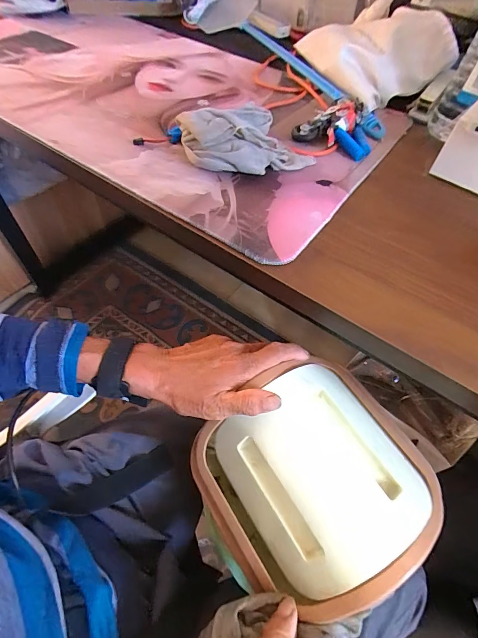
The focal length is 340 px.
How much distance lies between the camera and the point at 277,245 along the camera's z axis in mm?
341

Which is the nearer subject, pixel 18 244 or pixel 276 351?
pixel 276 351

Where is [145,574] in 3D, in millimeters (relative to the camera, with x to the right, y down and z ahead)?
(-100, 272, 363)

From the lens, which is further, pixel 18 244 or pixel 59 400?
pixel 18 244

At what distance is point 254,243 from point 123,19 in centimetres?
69.2

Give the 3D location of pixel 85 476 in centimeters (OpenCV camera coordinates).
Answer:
(-18.0, 18.5, 40.0)

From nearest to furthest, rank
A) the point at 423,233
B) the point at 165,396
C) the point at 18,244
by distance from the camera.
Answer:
the point at 165,396, the point at 423,233, the point at 18,244

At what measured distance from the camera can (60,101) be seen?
0.49 meters

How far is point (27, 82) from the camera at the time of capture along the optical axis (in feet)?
1.68

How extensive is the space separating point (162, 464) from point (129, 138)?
1.370ft

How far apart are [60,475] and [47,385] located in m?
0.13

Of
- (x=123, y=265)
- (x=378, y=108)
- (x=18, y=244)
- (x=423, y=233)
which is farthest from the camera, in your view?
(x=123, y=265)

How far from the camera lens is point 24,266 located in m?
1.16

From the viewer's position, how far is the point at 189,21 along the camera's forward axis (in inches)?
28.01

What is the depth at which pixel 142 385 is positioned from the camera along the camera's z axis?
1.095 feet

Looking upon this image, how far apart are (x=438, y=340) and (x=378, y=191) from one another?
0.22m

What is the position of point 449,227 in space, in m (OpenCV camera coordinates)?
(0.245, -0.107, 0.397)

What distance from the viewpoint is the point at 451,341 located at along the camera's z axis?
0.29 metres

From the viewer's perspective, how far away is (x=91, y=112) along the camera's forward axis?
0.47 meters

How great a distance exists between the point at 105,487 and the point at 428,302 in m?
0.40

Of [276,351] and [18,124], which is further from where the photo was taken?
[18,124]

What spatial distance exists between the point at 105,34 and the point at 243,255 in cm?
63.9

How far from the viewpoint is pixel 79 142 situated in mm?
427
